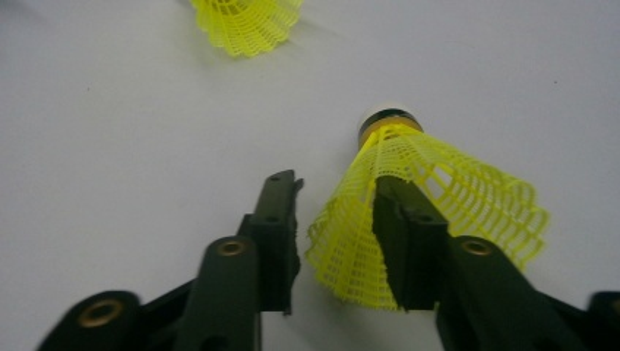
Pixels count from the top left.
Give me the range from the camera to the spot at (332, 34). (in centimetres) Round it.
20 centimetres
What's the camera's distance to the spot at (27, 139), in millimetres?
152 millimetres
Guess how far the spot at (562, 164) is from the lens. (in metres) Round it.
0.15 metres
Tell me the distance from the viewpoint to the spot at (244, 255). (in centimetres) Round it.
6 centimetres
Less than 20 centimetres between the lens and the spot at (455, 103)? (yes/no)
yes
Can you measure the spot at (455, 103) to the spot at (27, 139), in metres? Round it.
0.22 metres
